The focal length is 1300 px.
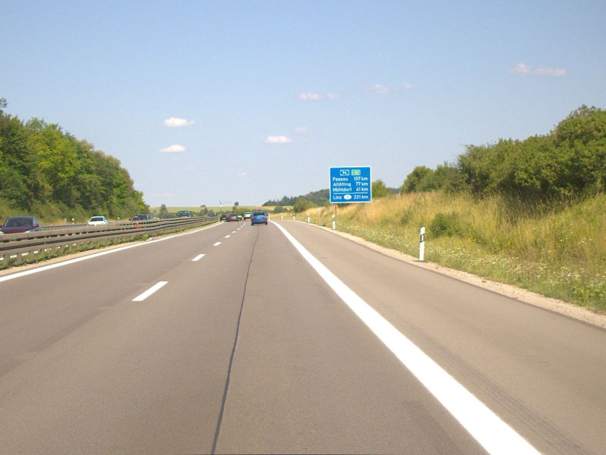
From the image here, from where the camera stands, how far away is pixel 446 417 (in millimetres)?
9571

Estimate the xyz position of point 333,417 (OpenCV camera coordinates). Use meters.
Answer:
(0.22, 1.39, 9.59)

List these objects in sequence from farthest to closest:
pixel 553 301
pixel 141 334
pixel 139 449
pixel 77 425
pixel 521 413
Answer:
pixel 553 301 > pixel 141 334 > pixel 521 413 > pixel 77 425 > pixel 139 449

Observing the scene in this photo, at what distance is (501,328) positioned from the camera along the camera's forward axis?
55.3 ft

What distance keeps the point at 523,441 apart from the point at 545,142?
41.4 metres

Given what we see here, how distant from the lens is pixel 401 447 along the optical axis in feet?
27.4

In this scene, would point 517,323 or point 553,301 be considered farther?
point 553,301

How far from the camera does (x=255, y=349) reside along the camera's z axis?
555 inches

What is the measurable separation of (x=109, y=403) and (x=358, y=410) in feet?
6.42

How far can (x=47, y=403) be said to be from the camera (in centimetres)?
1017

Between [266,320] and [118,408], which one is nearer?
[118,408]

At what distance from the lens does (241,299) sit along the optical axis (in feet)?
71.1

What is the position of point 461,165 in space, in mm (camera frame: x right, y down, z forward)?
(8458, -3258, 69282)

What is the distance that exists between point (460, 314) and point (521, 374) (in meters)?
6.96

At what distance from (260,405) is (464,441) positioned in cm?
210

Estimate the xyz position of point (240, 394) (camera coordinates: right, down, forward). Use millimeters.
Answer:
(-512, 1359, 10610)

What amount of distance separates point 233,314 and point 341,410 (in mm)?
9002

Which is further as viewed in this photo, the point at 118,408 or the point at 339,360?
the point at 339,360

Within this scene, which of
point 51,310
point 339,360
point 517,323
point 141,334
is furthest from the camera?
point 51,310

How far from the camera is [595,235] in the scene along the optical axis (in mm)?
31751

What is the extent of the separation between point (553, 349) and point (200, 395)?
533 cm

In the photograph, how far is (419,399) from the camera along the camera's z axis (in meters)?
10.6

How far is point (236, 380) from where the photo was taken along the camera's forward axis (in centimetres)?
1152
